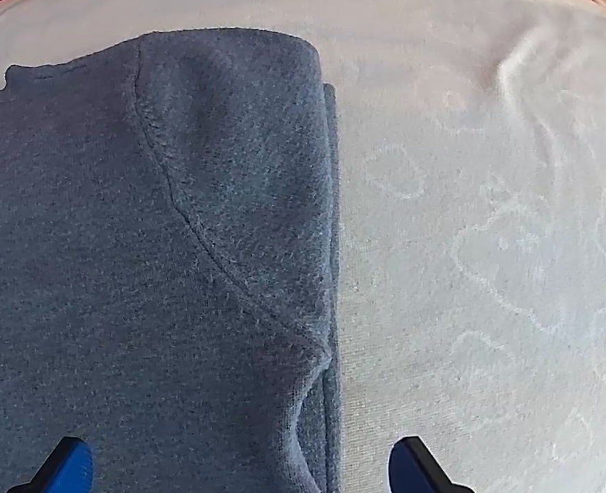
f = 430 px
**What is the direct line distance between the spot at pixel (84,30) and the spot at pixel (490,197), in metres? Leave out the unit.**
0.307

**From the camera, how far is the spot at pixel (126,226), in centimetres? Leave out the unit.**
17.0

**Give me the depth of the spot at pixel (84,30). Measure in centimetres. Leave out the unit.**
27.4

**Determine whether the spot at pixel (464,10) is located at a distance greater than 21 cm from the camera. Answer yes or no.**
yes

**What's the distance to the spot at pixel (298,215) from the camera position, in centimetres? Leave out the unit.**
17.6

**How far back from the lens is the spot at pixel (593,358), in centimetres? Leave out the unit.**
20.8

